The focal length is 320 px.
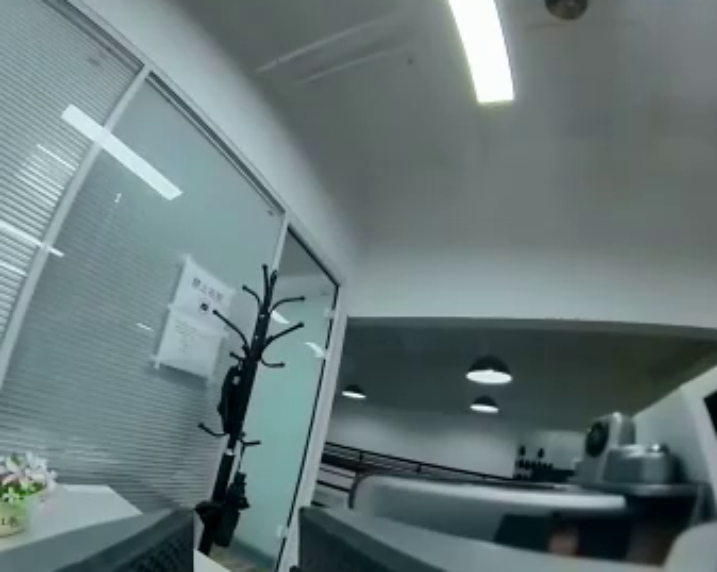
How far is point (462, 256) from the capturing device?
2.634 metres

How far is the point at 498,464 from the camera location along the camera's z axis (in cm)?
477.8

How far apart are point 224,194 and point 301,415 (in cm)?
147.8

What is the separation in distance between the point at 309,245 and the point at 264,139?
2.383 feet

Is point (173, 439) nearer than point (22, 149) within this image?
No

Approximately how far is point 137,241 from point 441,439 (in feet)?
17.392

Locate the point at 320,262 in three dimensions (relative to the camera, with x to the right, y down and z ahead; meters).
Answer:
(-0.266, -0.170, 2.330)

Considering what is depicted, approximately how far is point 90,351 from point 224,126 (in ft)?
4.188

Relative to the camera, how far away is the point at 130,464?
2.728 feet

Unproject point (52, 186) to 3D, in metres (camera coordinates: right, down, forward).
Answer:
(-0.892, -0.367, 0.690)

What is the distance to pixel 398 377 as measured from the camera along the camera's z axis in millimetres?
4977

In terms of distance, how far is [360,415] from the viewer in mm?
4904

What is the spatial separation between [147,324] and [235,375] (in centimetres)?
39.6

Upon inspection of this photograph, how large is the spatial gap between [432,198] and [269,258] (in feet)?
5.907

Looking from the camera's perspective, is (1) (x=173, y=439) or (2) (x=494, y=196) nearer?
(1) (x=173, y=439)

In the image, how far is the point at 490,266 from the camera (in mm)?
2525

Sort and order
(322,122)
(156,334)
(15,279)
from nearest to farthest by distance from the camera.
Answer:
(15,279)
(156,334)
(322,122)

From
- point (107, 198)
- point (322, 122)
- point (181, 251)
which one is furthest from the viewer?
point (322, 122)

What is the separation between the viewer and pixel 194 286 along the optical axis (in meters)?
1.209

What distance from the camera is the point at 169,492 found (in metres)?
0.967

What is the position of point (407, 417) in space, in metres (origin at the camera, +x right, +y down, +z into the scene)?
(0.851, 2.033, 4.978)

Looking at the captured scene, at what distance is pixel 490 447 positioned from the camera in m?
4.928

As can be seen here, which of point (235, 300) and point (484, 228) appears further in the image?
point (484, 228)
